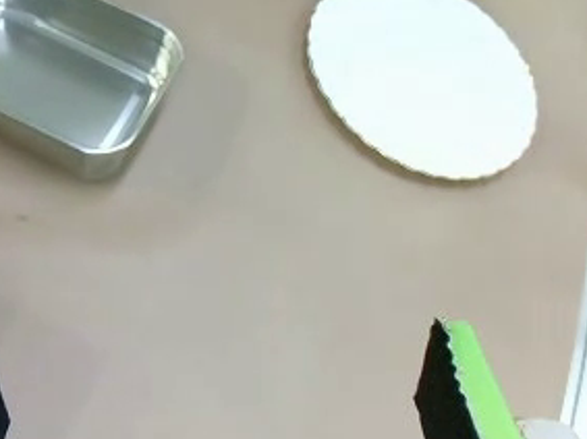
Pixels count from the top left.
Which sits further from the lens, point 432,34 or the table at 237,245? point 432,34
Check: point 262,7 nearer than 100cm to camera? yep
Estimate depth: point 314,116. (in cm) 61.1cm
